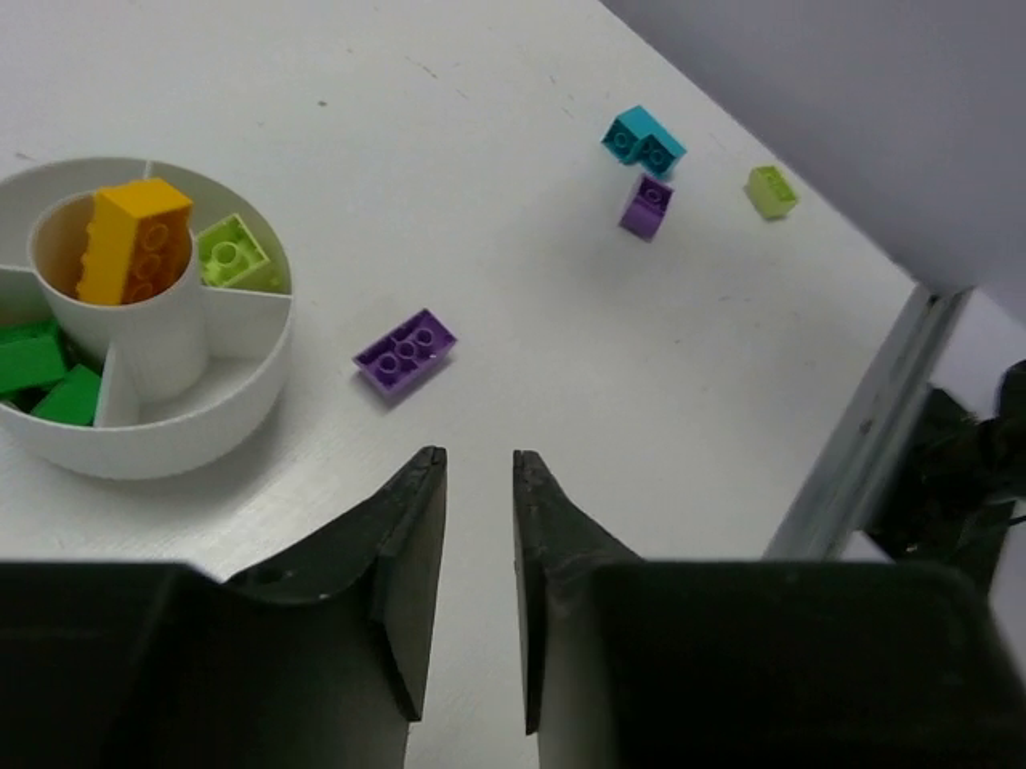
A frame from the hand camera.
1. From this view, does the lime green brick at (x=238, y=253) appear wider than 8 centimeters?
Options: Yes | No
No
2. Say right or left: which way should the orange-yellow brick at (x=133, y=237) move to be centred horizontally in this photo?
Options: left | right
right
